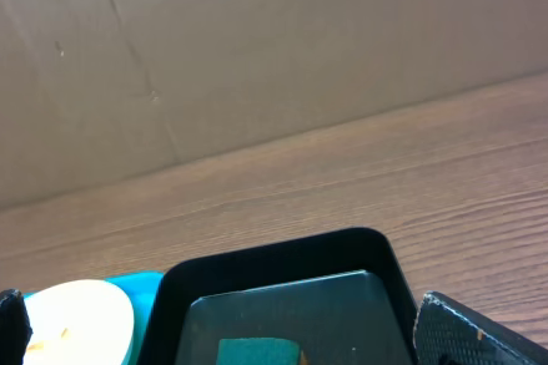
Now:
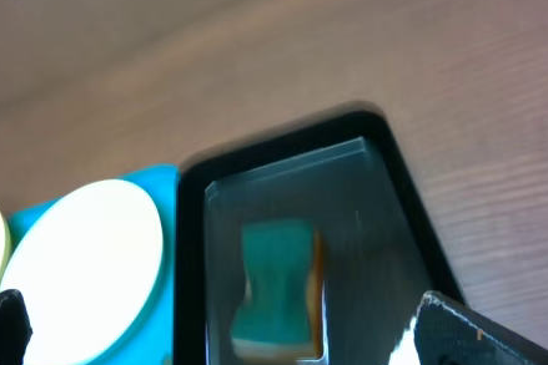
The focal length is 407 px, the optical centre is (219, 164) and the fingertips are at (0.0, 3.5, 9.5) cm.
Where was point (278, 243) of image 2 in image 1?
[258, 363]
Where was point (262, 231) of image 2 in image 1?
[242, 347]
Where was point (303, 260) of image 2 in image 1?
out of view
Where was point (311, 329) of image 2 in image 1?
out of view
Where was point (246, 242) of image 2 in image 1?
[221, 357]
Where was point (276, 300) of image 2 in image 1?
out of view
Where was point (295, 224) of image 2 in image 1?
[280, 345]
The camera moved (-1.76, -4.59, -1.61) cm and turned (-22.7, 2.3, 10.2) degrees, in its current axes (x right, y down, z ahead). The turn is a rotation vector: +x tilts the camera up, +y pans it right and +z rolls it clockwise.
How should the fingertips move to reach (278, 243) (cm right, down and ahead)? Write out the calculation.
Same point in image 1: (258, 363)
Lens distortion: small
Without the rotation = (258, 363) rotated by (22.7, -2.3, -10.2) degrees = (256, 181)
Shift in y = 181 - 243 = -62 px
Pixels from centre = 181 - 164 = 17 px
Depth = (focal length * move down - pixels from centre * move ahead) / shift = (407 * (-4.59) - 17 * (-1.61)) / (-62) = (-1868.13 - (-27.37)) / (-62) = -1840.76 / (-62) = 29.7 cm
Right of the camera = (x - centre x) * depth / focal length = (278 - 219) * 29.7 / 407 = 4.3 cm
Down from the camera = (y - centre y) * depth / focal length = (243 - 164) * 29.7 / 407 = 5.8 cm
Offset = (right, down, depth) - fingertips = (4.3, 5.8, 29.7) - (0.0, 3.5, 9.5) = (4.3, 2.3, 20.2) cm
If I closed now, would that point be between the fingertips? no
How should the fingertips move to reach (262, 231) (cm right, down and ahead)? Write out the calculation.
Same point in image 1: (242, 347)
Lens distortion: small
Without the rotation = (242, 347) rotated by (22.7, -2.3, -10.2) degrees = (240, 170)
Shift in y = 170 - 231 = -61 px
Pixels from centre = 170 - 164 = 6 px
Depth = (focal length * move down - pixels from centre * move ahead) / shift = (407 * (-4.59) - 6 * (-1.61)) / (-61) = (-1868.13 - (-9.66)) / (-61) = -1858.47 / (-61) = 30.5 cm
Right of the camera = (x - centre x) * depth / focal length = (262 - 219) * 30.5 / 407 = 3.2 cm
Down from the camera = (y - centre y) * depth / focal length = (231 - 164) * 30.5 / 407 = 5.0 cm
Offset = (right, down, depth) - fingertips = (3.2, 5.0, 30.5) - (0.0, 3.5, 9.5) = (3.2, 1.5, 21.0) cm
If I closed now, would that point be between the fingertips? no
